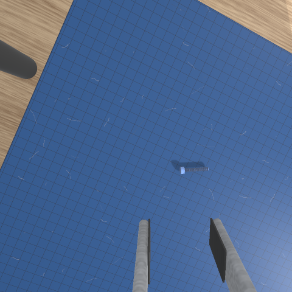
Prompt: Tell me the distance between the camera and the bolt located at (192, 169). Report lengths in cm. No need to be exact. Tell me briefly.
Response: It's roughly 41 cm from the lens.

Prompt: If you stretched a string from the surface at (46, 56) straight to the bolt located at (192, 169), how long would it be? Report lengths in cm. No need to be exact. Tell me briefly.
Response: Close to 91 cm.

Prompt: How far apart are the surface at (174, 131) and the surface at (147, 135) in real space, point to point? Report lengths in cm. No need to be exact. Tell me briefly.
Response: Around 4 cm, point to point.

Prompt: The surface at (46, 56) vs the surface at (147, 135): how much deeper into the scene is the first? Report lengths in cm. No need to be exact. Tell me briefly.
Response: About 67 cm further away.

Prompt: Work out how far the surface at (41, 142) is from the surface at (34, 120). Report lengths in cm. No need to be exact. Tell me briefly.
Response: Looks like 3 cm.

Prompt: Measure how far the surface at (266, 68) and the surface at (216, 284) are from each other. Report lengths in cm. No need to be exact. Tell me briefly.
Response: They're about 37 cm apart.

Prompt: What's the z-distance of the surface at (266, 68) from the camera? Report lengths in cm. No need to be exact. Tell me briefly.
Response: Roughly 40 cm.

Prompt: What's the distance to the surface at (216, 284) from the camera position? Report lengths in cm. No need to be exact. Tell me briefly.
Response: 44 cm from the camera.

